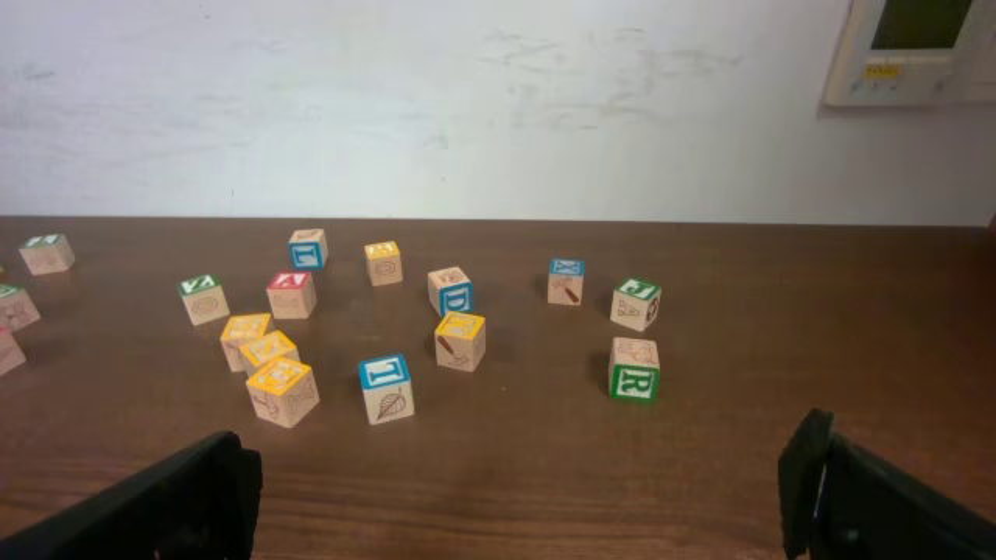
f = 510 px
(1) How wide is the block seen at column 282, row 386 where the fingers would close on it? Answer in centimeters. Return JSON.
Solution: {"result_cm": 4.5}
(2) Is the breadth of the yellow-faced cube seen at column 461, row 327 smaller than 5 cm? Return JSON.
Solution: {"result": true}
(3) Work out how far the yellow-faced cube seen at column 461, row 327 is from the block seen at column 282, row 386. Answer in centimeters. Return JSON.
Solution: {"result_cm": 12.6}
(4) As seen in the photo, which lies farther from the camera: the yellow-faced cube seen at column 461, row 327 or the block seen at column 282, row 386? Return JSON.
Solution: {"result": "yellow-faced cube"}
